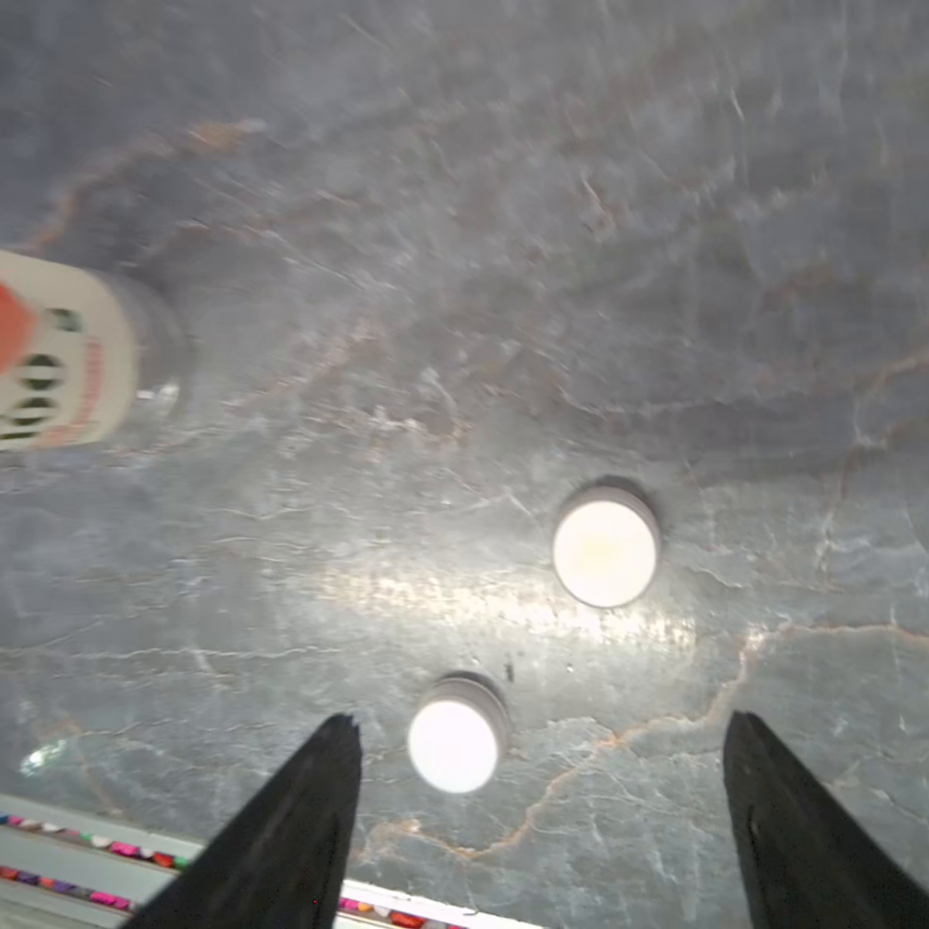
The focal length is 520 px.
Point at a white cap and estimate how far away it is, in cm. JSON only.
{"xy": [608, 527], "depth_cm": 18.5}
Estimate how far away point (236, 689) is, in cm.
23.3
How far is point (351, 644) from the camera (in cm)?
22.0
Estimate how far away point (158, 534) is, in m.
0.23
